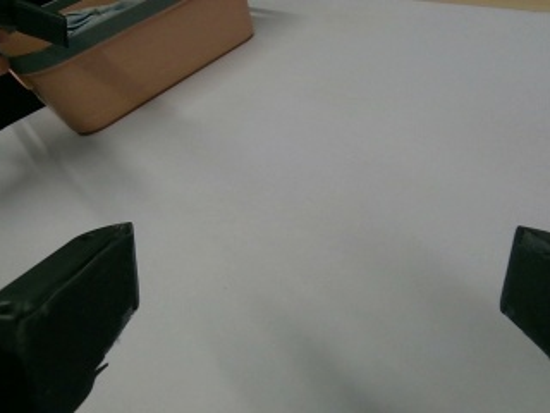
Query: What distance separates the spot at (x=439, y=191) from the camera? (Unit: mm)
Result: 224 mm
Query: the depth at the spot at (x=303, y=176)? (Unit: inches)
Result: 10.4 in
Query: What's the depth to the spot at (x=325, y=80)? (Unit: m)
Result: 0.348 m
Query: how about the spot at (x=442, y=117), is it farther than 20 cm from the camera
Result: Yes
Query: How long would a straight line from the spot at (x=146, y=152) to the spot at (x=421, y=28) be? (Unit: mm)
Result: 295 mm
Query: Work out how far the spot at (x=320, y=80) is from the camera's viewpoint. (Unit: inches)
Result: 13.8 in
